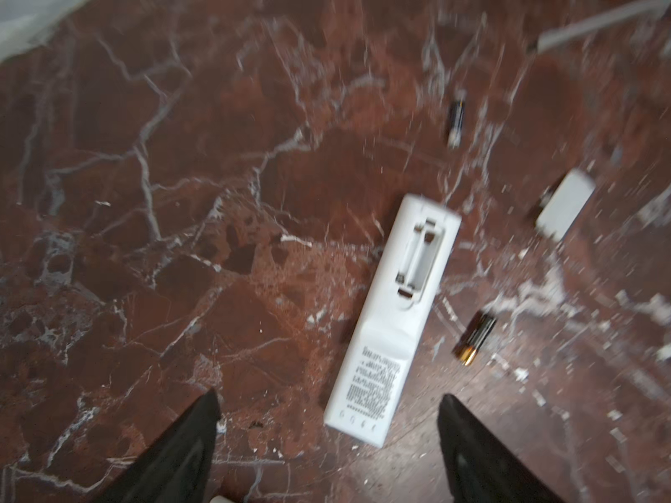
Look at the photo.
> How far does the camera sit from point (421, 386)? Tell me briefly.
The distance from the camera to point (421, 386) is 237 mm.
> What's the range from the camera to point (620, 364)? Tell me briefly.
The range from the camera to point (620, 364) is 245 mm.
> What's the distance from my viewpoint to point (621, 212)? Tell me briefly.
The depth at point (621, 212) is 257 mm.
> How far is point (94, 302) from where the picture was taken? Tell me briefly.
Point (94, 302) has a depth from the camera of 230 mm.
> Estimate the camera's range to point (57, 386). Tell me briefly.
Measured from the camera, point (57, 386) is 223 mm away.
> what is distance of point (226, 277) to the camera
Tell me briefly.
The distance from the camera to point (226, 277) is 237 mm.
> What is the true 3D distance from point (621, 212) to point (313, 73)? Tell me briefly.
The distance from point (621, 212) to point (313, 73) is 296 mm.
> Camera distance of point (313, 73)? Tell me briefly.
The range from the camera to point (313, 73) is 255 mm.
